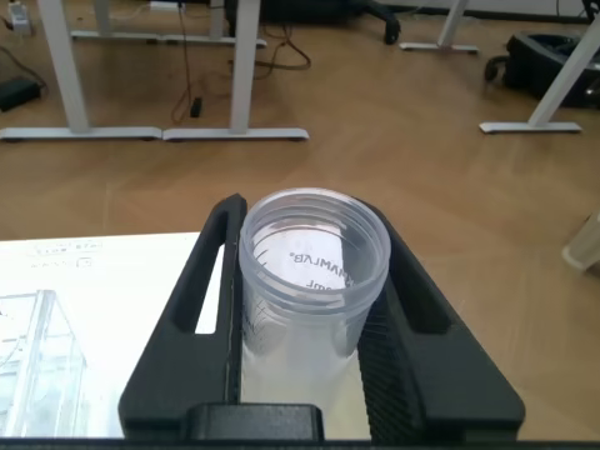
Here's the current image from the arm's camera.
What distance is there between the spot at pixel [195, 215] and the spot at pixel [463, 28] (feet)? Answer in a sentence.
Between the spot at pixel [195, 215] and the spot at pixel [463, 28], the distance is 9.1ft.

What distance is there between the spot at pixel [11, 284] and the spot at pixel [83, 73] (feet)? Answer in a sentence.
Between the spot at pixel [11, 284] and the spot at pixel [83, 73], the distance is 6.4ft.

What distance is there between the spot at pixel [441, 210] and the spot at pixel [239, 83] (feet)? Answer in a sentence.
Between the spot at pixel [441, 210] and the spot at pixel [239, 83], the distance is 2.9ft.

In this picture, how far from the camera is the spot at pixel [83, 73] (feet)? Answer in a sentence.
In this image, the depth of the spot at pixel [83, 73] is roughly 6.0ft.

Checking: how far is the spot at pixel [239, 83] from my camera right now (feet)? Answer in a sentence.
The z-distance from the camera to the spot at pixel [239, 83] is 4.8ft.

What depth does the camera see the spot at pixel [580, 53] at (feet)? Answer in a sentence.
The spot at pixel [580, 53] lies at roughly 5.9ft from the camera.

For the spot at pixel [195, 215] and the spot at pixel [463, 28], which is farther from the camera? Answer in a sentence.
Of the two, the spot at pixel [195, 215] and the spot at pixel [463, 28], the farther is the spot at pixel [463, 28].

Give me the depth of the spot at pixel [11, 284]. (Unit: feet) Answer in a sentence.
The spot at pixel [11, 284] lies at roughly 0.8ft from the camera.

